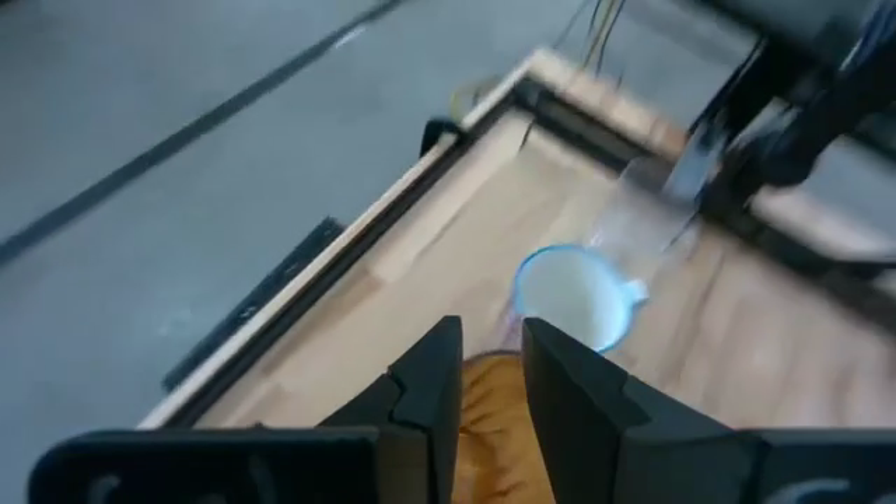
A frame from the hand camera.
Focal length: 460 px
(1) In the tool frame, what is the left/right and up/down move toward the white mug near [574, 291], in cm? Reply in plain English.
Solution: The in-plane displacement from the gripper axis to the white mug near [574, 291] amounts to 7.6 centimetres to the right and 7.7 centimetres down.
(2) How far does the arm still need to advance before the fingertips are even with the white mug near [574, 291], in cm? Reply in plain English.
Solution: Moving straight along its axis, the tool tip reaches the level of the white mug near [574, 291] after 19.6 centimetres.
